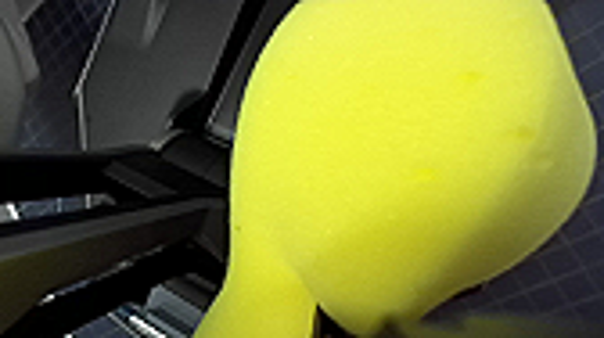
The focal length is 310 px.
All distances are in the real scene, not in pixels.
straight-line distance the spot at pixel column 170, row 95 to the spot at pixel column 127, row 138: 96 millimetres
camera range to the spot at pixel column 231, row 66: 487 millimetres
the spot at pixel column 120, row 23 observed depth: 505 millimetres
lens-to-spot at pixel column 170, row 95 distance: 477 millimetres
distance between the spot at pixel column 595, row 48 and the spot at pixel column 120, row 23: 822 millimetres
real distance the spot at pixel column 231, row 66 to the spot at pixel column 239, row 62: 14 millimetres
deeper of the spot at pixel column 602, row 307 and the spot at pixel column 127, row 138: the spot at pixel column 602, row 307
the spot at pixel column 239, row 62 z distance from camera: 492 millimetres
